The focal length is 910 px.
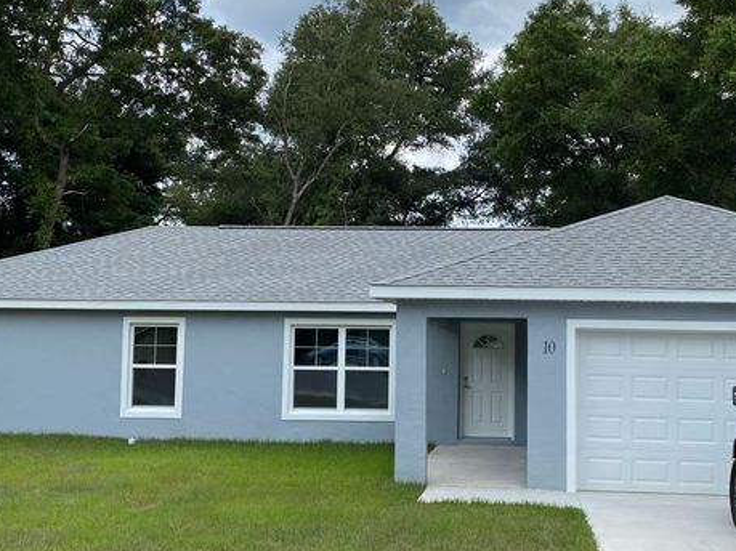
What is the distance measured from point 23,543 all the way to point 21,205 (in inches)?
1314

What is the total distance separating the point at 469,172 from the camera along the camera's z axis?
125 ft

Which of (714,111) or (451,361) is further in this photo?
(714,111)

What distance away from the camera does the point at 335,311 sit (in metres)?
15.9

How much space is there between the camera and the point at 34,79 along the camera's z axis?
111 ft

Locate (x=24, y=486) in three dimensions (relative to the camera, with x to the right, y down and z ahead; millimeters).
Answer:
(-4208, 2607, 11775)

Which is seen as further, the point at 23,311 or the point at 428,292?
the point at 23,311

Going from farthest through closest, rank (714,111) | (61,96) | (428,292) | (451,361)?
(61,96), (714,111), (451,361), (428,292)

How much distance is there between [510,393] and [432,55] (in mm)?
26781

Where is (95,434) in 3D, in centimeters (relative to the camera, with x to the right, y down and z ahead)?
(-482, 285, 1687)

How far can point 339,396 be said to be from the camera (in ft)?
53.5

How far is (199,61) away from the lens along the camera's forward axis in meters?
39.3

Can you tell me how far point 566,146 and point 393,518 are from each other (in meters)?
23.6

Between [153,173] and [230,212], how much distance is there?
3.93m

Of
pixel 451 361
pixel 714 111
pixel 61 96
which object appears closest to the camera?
pixel 451 361

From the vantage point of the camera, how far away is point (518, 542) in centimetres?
833

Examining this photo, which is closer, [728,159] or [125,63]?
[728,159]

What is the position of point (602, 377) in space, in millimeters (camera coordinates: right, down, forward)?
(3007, 1307, 11507)

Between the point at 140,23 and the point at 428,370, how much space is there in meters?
28.9

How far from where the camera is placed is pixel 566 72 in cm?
3015

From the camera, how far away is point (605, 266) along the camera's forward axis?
11930 mm

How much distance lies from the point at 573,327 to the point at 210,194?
2954 cm

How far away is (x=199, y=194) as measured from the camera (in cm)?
3987
